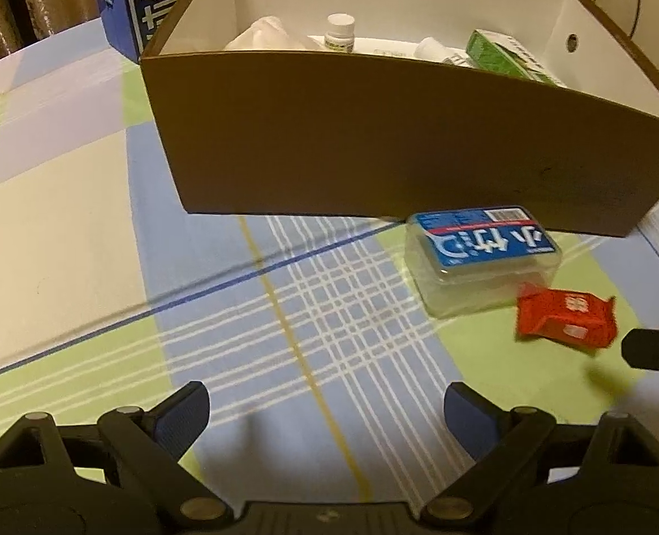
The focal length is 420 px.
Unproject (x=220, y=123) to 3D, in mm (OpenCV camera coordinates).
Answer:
(-55, -74, 201)

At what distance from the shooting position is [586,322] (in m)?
0.208

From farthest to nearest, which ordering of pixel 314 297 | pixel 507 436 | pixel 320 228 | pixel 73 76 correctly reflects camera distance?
pixel 73 76, pixel 320 228, pixel 314 297, pixel 507 436

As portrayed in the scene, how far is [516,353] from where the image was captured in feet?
0.747

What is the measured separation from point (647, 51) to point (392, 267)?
820 mm

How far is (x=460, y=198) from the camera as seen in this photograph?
25.2 cm

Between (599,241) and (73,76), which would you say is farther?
(73,76)

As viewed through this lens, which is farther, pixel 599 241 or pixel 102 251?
pixel 599 241

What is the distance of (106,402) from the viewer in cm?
19.9

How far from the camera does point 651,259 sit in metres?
0.273

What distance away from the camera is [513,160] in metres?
0.219

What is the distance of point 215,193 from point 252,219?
0.101ft

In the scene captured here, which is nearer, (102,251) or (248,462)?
(248,462)

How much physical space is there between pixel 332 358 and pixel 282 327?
0.033 meters

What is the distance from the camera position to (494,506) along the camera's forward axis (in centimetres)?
6.0

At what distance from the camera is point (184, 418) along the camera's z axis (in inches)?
4.54

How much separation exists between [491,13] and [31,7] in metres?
1.366

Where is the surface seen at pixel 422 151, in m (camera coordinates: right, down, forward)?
(0.050, -0.063, 0.218)

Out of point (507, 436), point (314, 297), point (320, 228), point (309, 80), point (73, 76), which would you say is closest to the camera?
point (507, 436)

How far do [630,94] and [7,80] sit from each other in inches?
25.36

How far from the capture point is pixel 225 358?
218mm

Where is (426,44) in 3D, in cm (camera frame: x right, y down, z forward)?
(9.1, -21.0, 35.0)

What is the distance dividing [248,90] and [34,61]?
1.357 feet
